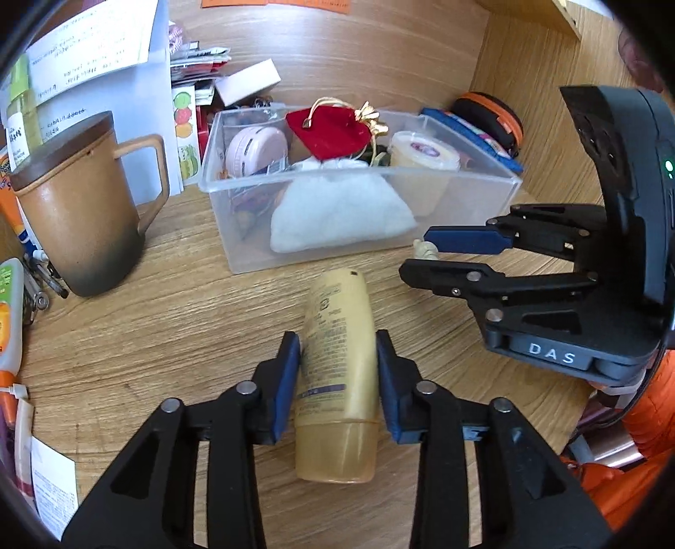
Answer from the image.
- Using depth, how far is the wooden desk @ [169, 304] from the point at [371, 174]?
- About 149 mm.
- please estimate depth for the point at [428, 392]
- I'd estimate 73 mm.
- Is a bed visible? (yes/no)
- no
